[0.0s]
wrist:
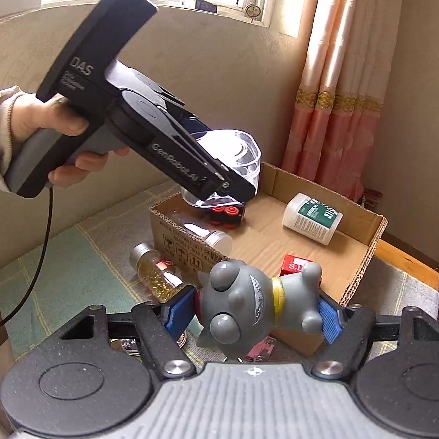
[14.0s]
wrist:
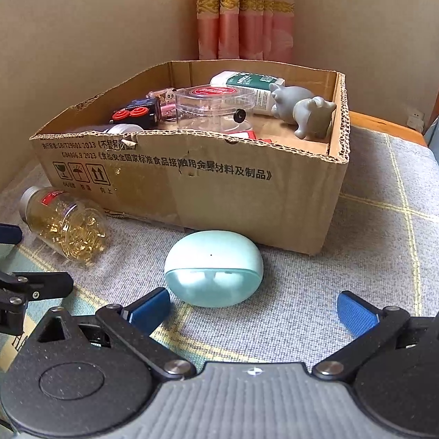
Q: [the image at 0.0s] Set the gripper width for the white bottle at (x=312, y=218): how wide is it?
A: 8 cm
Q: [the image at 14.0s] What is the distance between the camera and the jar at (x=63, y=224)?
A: 15 cm
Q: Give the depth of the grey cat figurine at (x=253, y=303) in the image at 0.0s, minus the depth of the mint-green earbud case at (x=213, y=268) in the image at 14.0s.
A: -3 cm
